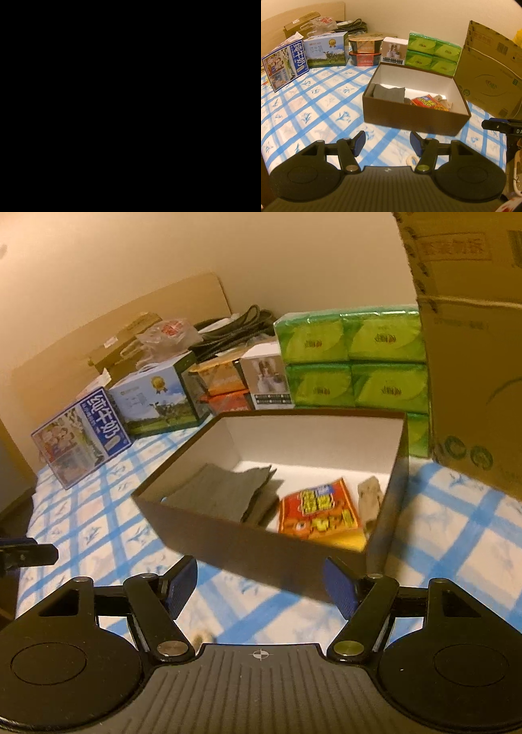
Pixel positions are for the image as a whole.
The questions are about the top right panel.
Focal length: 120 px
- measured depth of the gray cloth located at (390,94): 47.7 centimeters
- distance camera to the brown box located at (411,116): 35.4 centimeters
- more remote of pixel (393,70) and pixel (354,177): pixel (393,70)
- distance between the brown box located at (411,116) and the gray cloth located at (390,94): 15.5 centimeters
